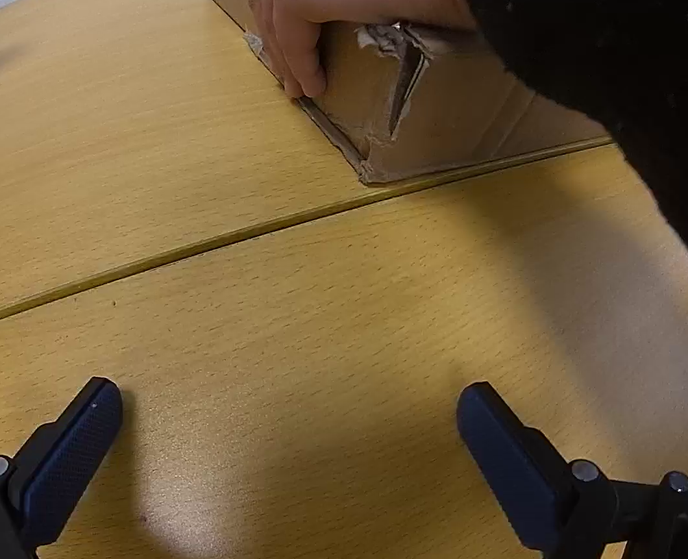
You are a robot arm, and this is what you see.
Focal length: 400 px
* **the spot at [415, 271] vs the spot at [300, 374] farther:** spot at [415, 271]
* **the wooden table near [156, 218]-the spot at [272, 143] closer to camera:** wooden table near [156, 218]
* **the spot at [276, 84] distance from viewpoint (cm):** 22.1
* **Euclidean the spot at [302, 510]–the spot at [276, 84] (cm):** 22.3
